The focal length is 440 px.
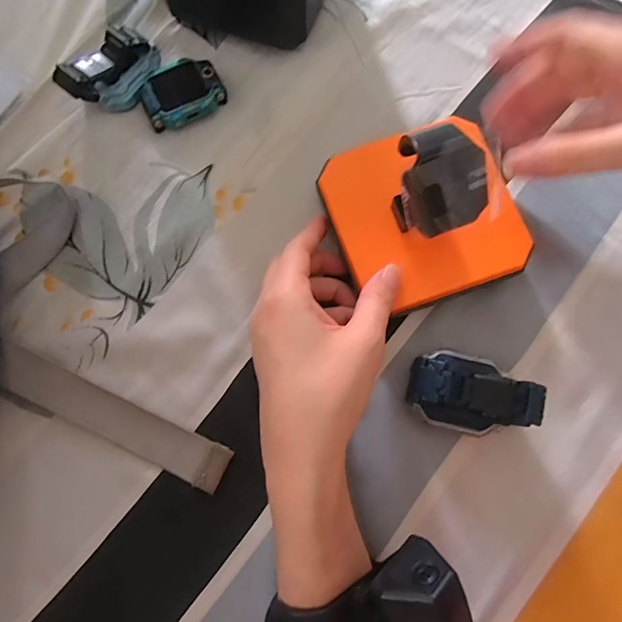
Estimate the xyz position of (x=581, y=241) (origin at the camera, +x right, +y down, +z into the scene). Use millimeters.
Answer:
(168, -43, 272)

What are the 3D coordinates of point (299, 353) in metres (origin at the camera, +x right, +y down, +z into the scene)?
(-0.005, 0.020, 0.203)

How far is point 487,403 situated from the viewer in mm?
235

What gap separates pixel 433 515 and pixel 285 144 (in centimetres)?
24.4

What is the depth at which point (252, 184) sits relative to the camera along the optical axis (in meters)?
0.287

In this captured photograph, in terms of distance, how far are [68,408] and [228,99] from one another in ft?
0.734

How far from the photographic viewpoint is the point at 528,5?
32.0cm

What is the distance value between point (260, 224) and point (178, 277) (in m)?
0.061

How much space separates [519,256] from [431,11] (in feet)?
0.653

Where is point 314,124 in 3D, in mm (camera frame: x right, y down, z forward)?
(2, -123, 289)

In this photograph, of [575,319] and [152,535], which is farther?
[152,535]

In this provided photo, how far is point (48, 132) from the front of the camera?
0.296m

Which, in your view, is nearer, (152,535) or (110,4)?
(110,4)

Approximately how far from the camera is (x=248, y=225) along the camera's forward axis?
280mm

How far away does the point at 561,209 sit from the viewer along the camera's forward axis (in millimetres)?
278

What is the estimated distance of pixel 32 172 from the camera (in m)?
0.288

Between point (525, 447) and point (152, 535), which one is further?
point (152, 535)

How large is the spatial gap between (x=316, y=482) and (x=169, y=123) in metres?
0.243

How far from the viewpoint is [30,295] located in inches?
10.65

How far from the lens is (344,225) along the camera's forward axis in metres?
0.258

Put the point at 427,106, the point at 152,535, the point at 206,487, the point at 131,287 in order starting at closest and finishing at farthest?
1. the point at 206,487
2. the point at 131,287
3. the point at 427,106
4. the point at 152,535

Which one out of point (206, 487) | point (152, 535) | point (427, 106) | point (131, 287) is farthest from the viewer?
point (152, 535)

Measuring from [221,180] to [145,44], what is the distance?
10.5 centimetres
